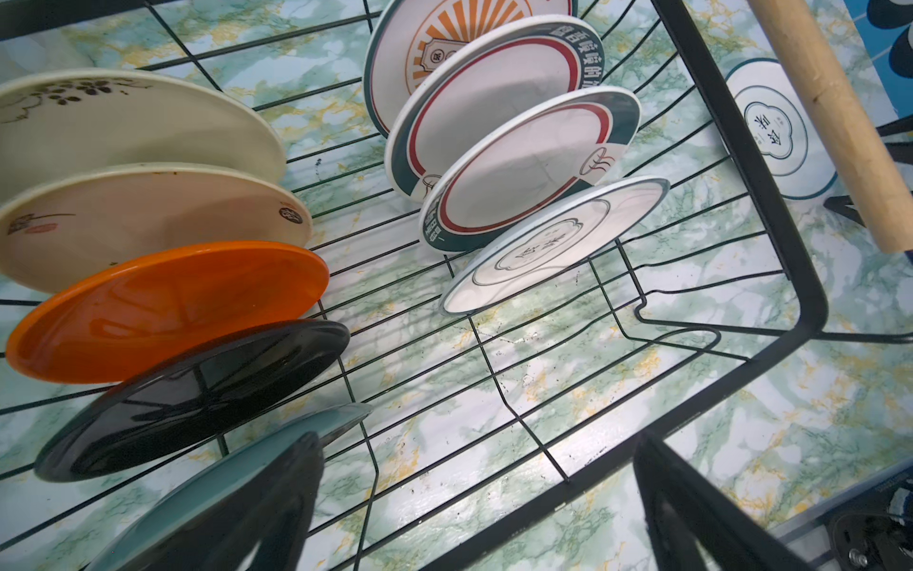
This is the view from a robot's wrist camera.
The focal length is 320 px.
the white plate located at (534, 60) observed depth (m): 0.21
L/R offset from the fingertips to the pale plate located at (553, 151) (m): right: 0.06
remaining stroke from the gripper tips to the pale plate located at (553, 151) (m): 0.19
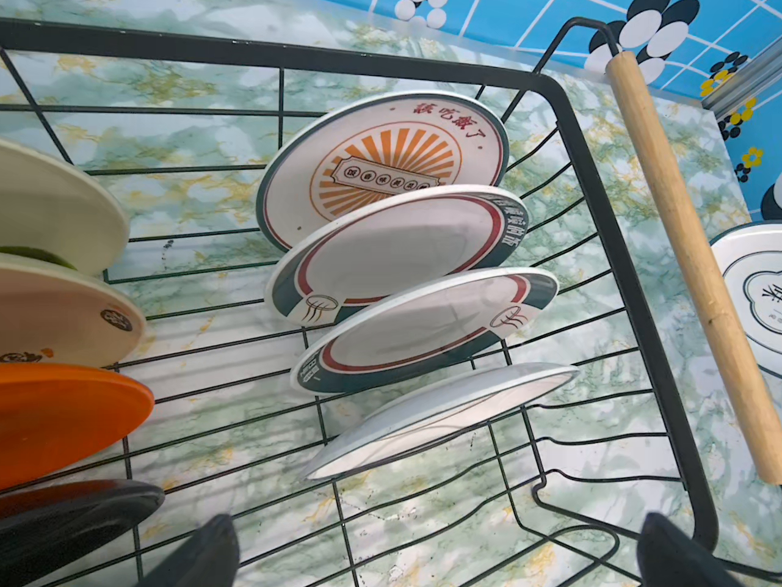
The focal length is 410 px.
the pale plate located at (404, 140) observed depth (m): 0.26
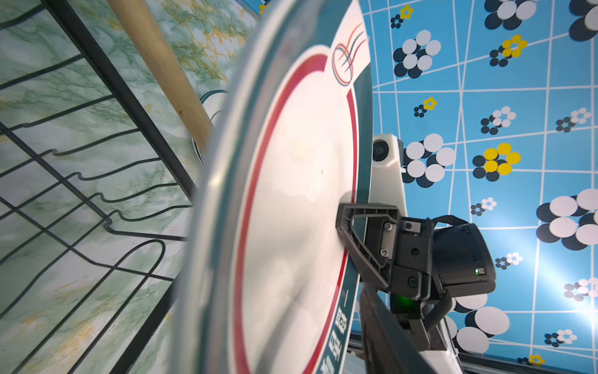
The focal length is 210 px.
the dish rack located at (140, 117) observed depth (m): 0.16
